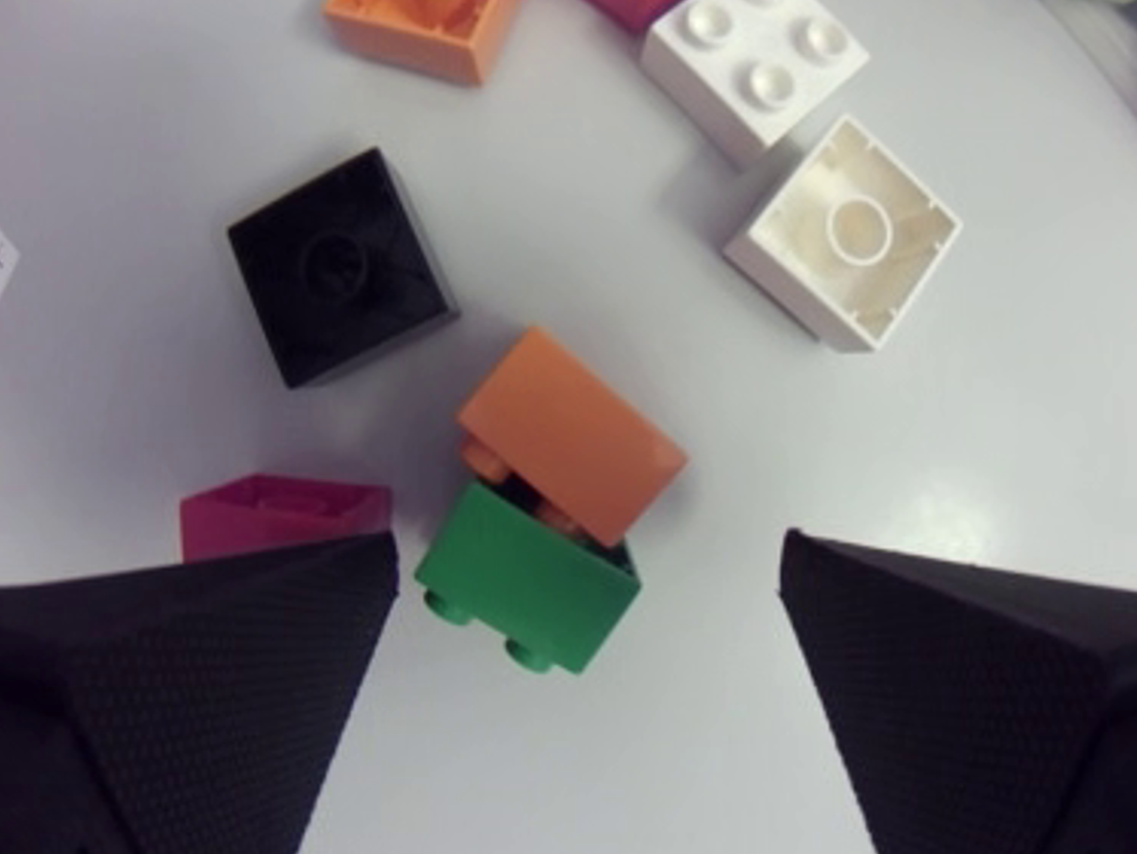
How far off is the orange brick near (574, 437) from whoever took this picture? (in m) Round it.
0.11 metres.
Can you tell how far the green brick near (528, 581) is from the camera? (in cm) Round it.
10 centimetres.
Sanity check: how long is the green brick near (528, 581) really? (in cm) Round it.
3 centimetres.
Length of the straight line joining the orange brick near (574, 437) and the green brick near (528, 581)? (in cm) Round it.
2 centimetres.
